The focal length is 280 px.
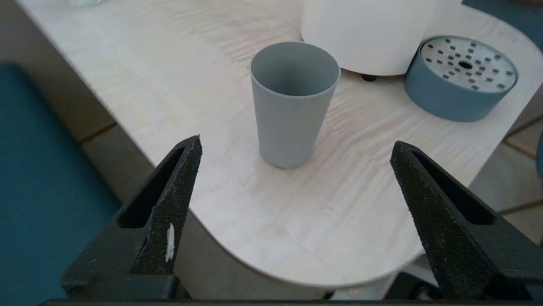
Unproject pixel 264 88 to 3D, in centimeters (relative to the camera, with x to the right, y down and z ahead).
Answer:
(-0.7, -5.7, 23.4)

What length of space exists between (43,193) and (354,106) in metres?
0.75

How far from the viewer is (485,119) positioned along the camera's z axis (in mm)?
390

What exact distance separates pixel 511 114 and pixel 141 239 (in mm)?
510

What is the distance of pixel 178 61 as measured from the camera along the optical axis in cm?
46.0

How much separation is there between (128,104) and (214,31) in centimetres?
22.5

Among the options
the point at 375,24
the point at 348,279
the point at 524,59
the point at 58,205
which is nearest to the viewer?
the point at 348,279

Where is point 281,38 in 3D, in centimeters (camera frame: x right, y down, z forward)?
(1.6, -21.6, 50.4)

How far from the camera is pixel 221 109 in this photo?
391 millimetres

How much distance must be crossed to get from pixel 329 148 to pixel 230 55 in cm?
24.7

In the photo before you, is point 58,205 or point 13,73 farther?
point 13,73

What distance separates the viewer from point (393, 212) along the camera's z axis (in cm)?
30.2

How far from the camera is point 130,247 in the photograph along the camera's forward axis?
0.251 ft

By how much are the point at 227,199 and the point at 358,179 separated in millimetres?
154

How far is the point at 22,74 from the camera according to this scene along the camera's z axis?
978 millimetres

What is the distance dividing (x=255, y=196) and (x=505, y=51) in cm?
54.4

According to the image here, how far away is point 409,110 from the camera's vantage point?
395 millimetres

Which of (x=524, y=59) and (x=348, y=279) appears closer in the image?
(x=348, y=279)

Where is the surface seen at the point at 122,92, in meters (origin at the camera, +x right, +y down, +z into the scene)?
(-0.226, -0.095, 0.412)

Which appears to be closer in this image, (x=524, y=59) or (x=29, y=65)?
(x=524, y=59)

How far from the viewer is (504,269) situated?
71 mm

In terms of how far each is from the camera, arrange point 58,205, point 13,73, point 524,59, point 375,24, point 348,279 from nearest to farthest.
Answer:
point 348,279, point 375,24, point 524,59, point 58,205, point 13,73

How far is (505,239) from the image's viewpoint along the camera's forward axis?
79mm
